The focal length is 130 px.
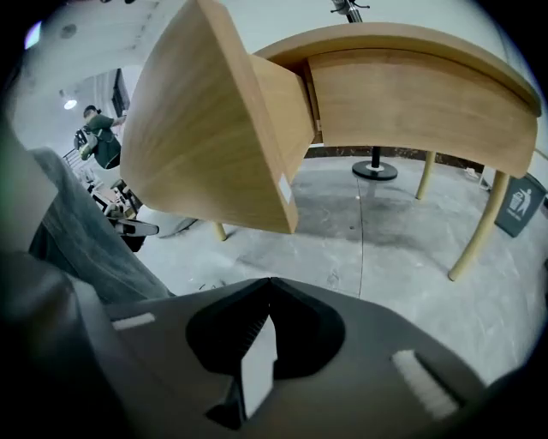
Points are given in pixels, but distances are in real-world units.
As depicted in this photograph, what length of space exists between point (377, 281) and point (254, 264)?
0.36 meters

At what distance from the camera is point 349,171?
2.331 feet

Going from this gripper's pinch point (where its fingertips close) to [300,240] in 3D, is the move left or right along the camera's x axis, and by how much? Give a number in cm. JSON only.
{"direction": "right", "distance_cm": 10.9}

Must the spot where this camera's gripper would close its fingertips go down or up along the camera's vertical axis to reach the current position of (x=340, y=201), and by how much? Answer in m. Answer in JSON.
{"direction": "up", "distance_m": 0.111}

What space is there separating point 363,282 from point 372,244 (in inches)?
5.04

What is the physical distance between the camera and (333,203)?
530 mm

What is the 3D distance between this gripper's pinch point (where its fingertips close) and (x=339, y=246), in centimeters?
34.8

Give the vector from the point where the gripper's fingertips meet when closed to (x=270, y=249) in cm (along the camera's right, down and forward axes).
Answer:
(0.3, 7.0, 33.3)

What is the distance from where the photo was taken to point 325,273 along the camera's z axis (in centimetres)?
32.3

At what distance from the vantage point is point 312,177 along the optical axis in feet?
2.50

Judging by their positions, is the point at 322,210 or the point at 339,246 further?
the point at 322,210

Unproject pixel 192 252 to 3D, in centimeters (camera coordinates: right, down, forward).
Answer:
(-35.8, 17.3, 52.5)

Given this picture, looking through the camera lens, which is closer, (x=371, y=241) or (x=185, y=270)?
(x=371, y=241)

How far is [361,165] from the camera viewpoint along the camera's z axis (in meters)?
0.68

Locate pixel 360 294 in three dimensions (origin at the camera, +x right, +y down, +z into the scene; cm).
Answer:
(21.9, 19.6, 25.1)

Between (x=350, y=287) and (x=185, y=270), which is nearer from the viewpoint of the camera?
(x=350, y=287)

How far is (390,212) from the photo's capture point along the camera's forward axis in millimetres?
397

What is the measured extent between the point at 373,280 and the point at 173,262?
2.499 feet

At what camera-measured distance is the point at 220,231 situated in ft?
1.68

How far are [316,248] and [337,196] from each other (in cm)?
29.9

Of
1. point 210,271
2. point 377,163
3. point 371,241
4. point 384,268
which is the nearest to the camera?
point 384,268

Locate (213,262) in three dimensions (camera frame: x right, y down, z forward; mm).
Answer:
(-218, 183, 452)

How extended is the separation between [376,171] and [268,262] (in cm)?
74.4

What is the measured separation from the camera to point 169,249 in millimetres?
587

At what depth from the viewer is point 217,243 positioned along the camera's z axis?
20.74 inches

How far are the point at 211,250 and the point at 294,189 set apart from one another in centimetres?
51.5

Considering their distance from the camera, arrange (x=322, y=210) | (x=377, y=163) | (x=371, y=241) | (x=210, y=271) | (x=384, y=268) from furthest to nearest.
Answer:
(x=377, y=163) > (x=322, y=210) > (x=210, y=271) > (x=371, y=241) > (x=384, y=268)
